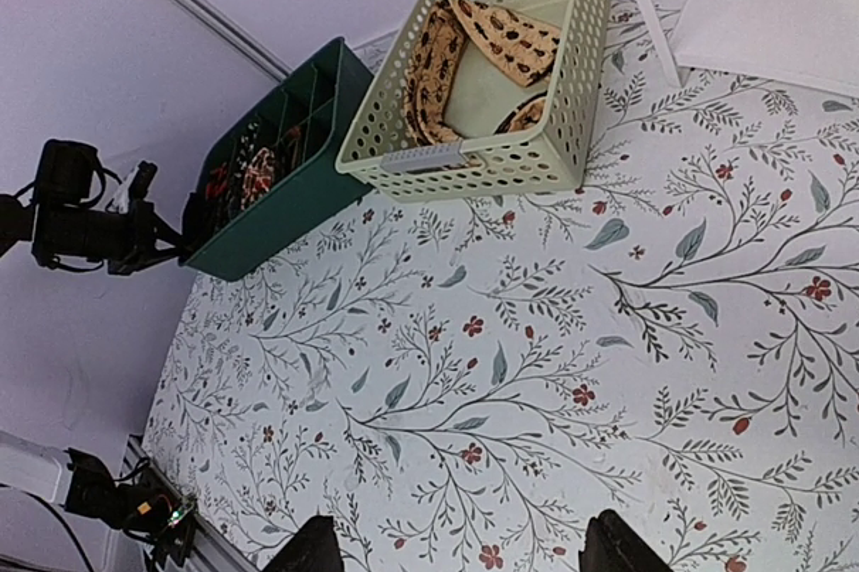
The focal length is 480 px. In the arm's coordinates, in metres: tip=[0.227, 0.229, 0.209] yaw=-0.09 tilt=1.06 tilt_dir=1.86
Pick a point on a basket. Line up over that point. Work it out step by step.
Basket: at (505, 159)
Going straight down, the gripper lands at: (656, 520)
Offset right in the picture ~ -0.048 m
Offset up in the picture ~ 0.245 m
Picture right, in the arm's axes = (cos(yaw), sin(yaw)) = (cos(-0.09), sin(-0.09)) = (0.996, -0.090)
Picture up, in the arm's axes = (-sin(yaw), cos(yaw)) = (0.090, 0.996)
Move = offset right * picture right + offset up * picture up = -0.048 * (0.996, -0.090) + 0.245 * (0.090, 0.996) = (-0.026, 0.248) m
Target = tip + move = (0.227, 0.229) + (-0.026, 0.248) = (0.201, 0.477) m
Length of the move = sqrt((-0.026)**2 + 0.248**2) = 0.249 m
Lined up before the move (within 0.02 m)? 0.249 >= 0.02, so no
